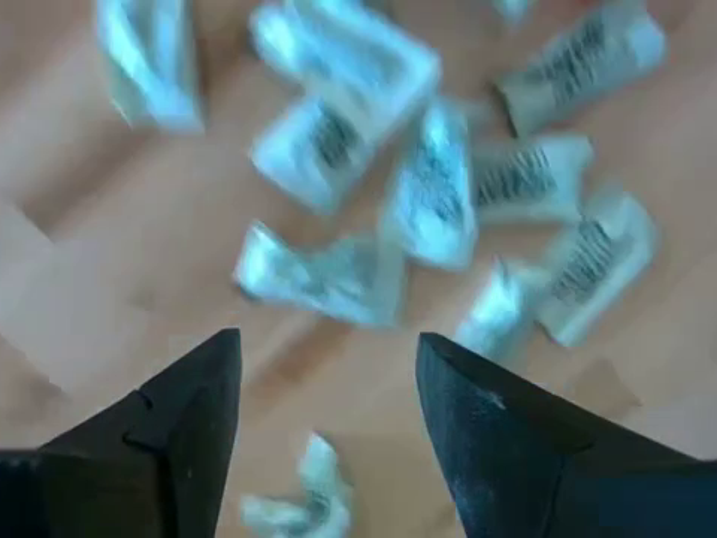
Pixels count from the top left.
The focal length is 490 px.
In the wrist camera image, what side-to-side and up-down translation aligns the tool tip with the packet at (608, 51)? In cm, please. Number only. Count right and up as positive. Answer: 11, 7
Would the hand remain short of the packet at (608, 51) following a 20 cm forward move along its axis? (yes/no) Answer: No.
